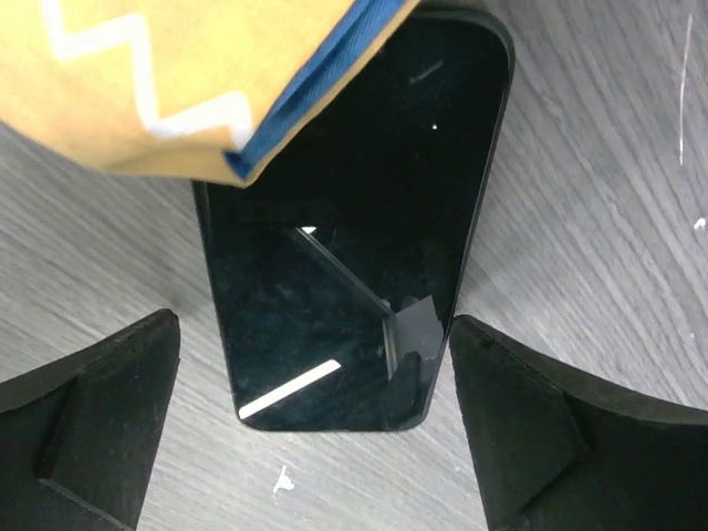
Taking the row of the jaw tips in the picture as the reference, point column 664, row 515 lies below it.
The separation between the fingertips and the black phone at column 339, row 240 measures 0.03 metres.
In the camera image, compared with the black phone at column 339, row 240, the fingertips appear lower.
